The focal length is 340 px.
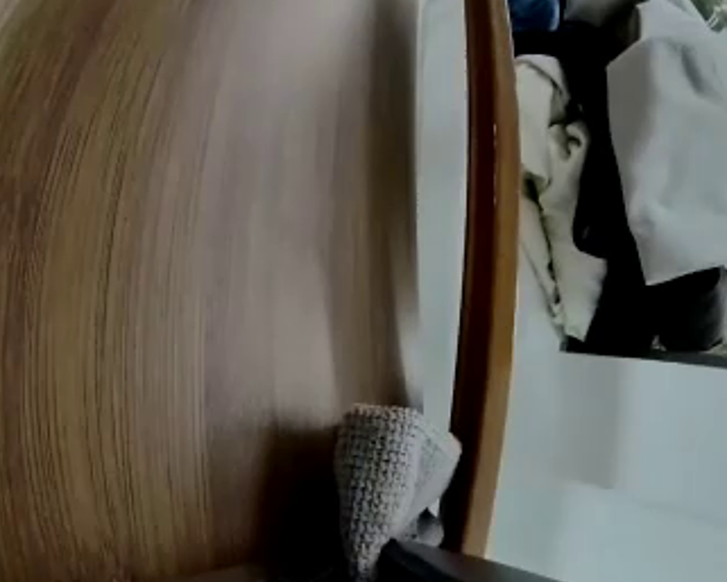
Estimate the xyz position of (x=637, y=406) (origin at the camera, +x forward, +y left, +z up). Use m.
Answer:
(0.187, -0.188, -0.069)

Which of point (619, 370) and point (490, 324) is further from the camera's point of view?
point (619, 370)

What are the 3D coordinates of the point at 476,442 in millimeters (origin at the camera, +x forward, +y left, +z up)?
(106, -40, -51)

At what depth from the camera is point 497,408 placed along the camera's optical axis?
0.110 meters

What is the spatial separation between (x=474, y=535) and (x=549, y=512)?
0.156 meters

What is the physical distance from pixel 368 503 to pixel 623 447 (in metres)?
0.210

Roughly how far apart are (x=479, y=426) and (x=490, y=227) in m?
0.072

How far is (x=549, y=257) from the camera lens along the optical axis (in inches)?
13.71

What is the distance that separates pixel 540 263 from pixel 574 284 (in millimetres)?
42

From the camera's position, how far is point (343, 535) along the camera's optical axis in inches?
3.24

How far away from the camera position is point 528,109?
0.282 meters

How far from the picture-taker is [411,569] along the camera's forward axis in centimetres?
6.8

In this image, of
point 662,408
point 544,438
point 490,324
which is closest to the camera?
point 490,324

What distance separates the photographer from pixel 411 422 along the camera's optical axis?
9.7 cm

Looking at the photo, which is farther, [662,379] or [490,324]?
[662,379]

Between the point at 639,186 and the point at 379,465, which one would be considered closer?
the point at 379,465

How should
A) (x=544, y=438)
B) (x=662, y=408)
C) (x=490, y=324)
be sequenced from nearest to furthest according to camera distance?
(x=490, y=324)
(x=662, y=408)
(x=544, y=438)

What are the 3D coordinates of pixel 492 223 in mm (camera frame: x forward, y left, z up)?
(124, -47, 26)

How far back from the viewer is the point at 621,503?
174mm

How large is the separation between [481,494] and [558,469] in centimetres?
15.5

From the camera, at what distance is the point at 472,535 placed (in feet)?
0.324

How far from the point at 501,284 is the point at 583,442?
0.174 metres

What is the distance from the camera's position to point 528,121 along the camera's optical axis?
28.0 centimetres
